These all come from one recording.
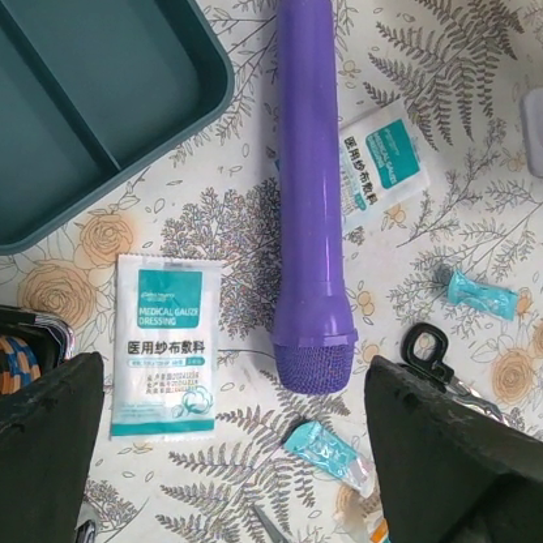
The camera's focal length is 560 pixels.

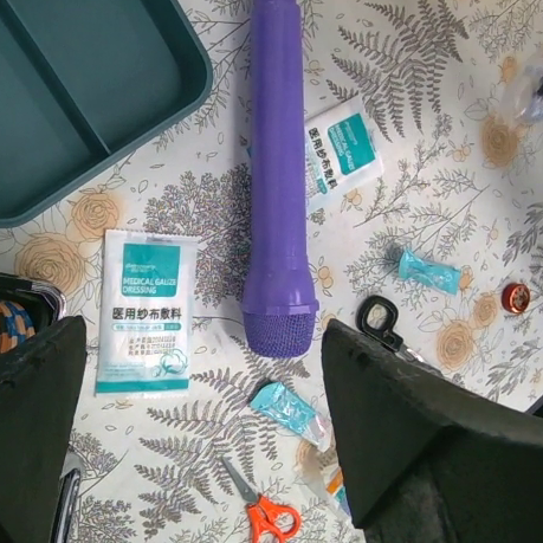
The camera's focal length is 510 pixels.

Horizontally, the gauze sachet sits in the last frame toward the left.
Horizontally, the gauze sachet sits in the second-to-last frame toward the left.
